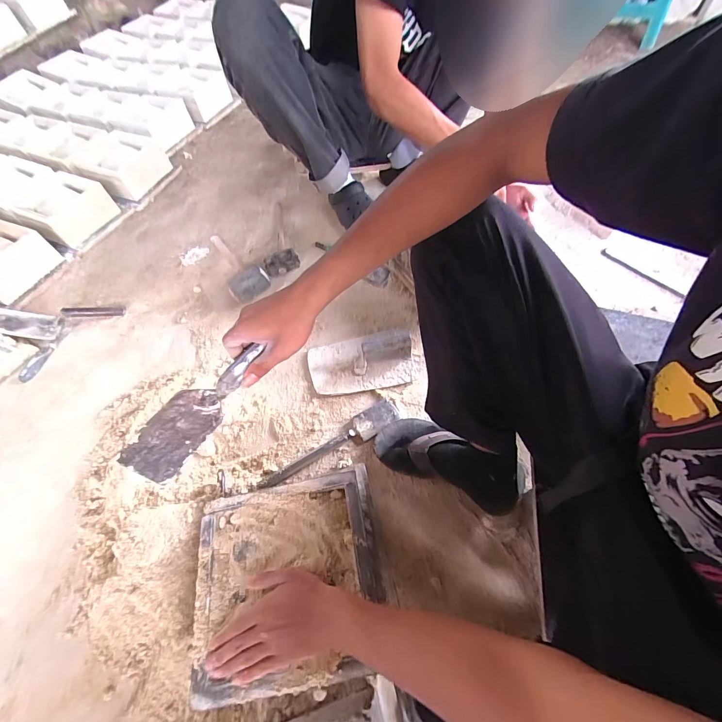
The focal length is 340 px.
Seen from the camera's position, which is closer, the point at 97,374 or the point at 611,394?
the point at 611,394

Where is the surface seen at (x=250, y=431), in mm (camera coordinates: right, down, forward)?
(-227, 145, 694)

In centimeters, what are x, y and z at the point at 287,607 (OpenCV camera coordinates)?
(-9.0, 30.2, 41.6)

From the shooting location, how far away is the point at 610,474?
0.30 m

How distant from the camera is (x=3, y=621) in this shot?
566 millimetres

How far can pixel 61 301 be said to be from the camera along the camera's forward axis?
0.92m

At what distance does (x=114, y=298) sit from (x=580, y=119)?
1.06m

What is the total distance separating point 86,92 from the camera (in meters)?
1.24

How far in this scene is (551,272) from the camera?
39.4 cm

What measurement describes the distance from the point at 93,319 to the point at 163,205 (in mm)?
454

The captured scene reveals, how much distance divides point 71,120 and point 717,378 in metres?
1.80

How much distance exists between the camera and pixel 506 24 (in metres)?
1.04

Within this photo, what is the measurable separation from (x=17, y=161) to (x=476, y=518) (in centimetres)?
163.9

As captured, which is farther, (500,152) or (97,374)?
(97,374)

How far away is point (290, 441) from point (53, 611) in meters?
0.47

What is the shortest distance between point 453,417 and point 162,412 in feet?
1.32

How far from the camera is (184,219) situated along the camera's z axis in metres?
1.04

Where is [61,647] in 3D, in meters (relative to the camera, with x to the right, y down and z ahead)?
(-0.481, 0.459, 0.544)

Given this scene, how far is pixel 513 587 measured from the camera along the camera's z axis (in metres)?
0.54

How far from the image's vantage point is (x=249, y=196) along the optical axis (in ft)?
3.57

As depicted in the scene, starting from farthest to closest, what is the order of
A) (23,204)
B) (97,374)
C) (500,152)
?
(23,204) > (97,374) > (500,152)

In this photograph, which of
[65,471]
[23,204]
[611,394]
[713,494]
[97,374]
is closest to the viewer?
[713,494]

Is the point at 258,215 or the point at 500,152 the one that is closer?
the point at 500,152
